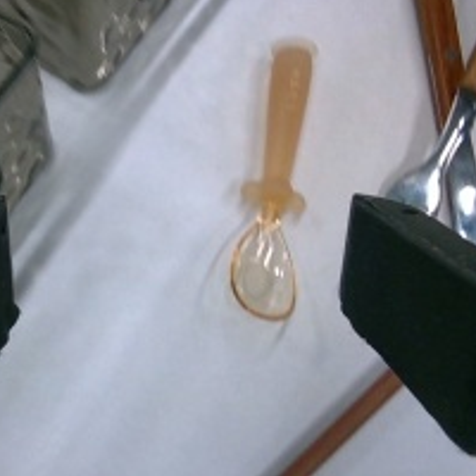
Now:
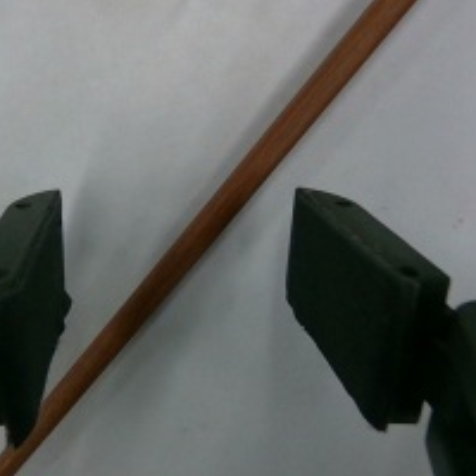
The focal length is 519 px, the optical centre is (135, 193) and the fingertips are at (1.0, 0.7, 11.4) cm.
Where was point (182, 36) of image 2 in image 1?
[271, 369]
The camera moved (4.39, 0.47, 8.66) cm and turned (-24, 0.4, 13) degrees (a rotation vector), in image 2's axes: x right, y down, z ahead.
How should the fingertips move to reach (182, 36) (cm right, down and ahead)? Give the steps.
Match in image 1: (271, 369)
Lens distortion: small
Without the rotation = (271, 369) rotated by (24, -0.4, -13) degrees = (273, 114)
Shift in x = 273 - 182 = 91 px
Pixels from centre = 273 - 135 = 138 px
Depth = (focal length · move right - pixels from centre · move ahead) / shift = (519 · 4.39 - 138 · 8.66) / 91 = (2278.41 - 1195.08) / 91 = 1083.33 / 91 = 11.9 cm
Right of the camera = (x - centre x) · depth / focal length = (182 - 135) · 11.9 / 519 = 1.1 cm
Down from the camera = (y - centre y) · depth / focal length = (36 - 193) · 11.9 / 519 = -3.6 cm
From the fingertips = (right, down, depth) - fingertips = (1.1, -3.6, 11.9) - (1.0, 0.7, 11.4) = (0.1, -4.3, 0.5) cm
Between the fingers? no
